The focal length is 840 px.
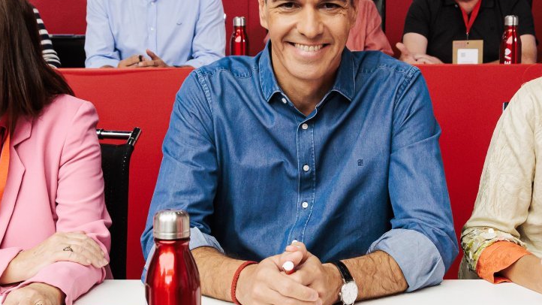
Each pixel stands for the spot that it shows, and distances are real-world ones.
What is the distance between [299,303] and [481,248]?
0.53m

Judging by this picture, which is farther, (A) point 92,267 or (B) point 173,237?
(A) point 92,267

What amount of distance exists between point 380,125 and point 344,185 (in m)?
0.14

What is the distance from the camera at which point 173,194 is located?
1.61 meters

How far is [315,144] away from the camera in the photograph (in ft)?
5.57

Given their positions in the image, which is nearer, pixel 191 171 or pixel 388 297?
pixel 388 297

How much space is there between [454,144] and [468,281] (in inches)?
52.6

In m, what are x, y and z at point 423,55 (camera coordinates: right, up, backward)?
(0.71, 0.45, -3.92)

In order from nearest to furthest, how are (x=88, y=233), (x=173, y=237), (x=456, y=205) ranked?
(x=173, y=237)
(x=88, y=233)
(x=456, y=205)

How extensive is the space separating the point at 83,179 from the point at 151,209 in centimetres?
14

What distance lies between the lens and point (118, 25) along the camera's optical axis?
4.17 m

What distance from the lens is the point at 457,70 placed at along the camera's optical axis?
2712 mm

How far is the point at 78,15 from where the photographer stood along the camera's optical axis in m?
4.82

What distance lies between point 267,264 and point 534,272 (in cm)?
48

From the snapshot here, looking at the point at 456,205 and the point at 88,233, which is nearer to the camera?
the point at 88,233

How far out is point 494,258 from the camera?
1.51 meters

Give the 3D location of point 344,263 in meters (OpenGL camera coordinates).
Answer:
(0.12, -0.18, -1.35)

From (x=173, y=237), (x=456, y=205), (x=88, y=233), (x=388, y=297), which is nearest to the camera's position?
(x=173, y=237)

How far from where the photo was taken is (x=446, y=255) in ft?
5.03

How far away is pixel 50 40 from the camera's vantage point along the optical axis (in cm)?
370

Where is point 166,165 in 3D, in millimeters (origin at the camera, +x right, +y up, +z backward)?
(-205, -27, -1658)

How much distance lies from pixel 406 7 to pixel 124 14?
1736 millimetres

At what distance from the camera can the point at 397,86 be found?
1731mm
